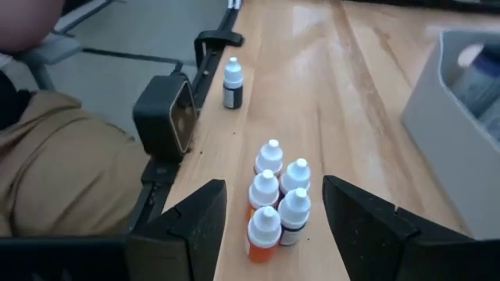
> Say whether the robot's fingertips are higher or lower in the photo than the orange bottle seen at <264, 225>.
higher
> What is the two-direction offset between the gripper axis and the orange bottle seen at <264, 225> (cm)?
left 0.4; down 2.8
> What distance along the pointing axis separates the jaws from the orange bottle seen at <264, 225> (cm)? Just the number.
0.8
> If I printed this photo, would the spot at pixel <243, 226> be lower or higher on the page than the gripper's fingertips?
lower
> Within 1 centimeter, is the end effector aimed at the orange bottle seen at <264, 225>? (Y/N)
N
